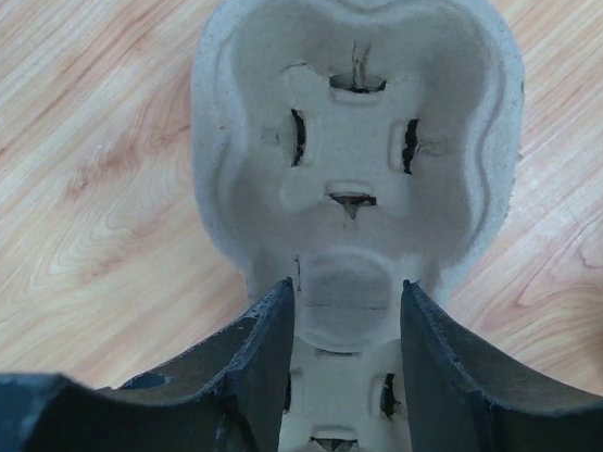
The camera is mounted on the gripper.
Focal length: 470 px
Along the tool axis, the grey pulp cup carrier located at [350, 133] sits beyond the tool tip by 5.9 cm.
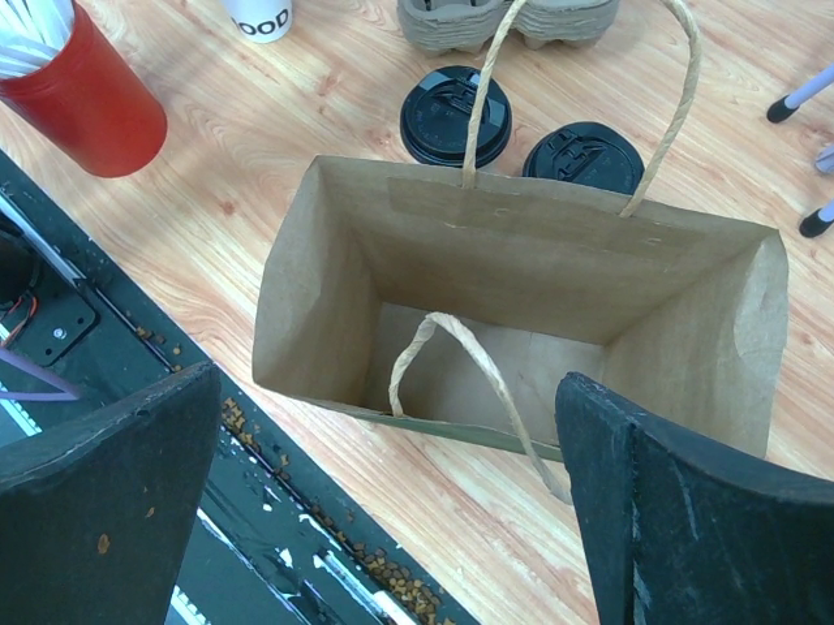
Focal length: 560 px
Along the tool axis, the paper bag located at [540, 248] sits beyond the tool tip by 14.4 cm.
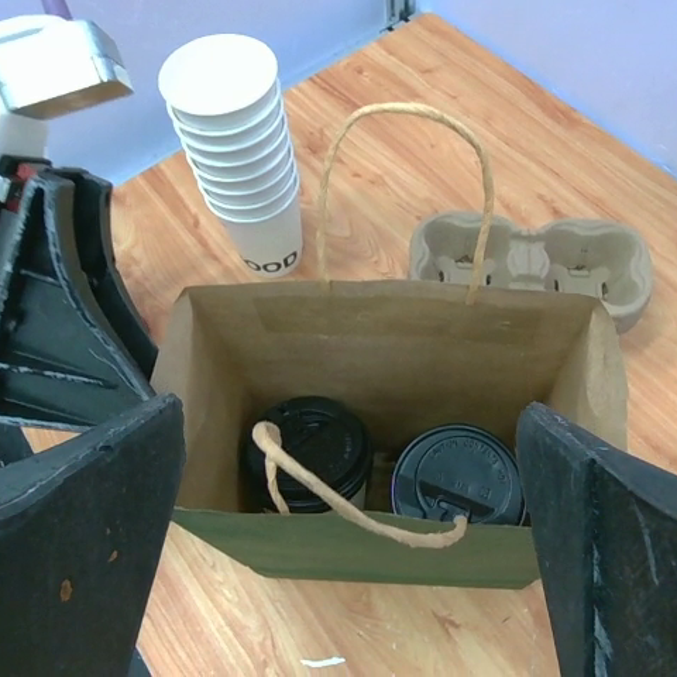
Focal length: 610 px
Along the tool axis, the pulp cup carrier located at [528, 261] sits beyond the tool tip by 31.8 cm.
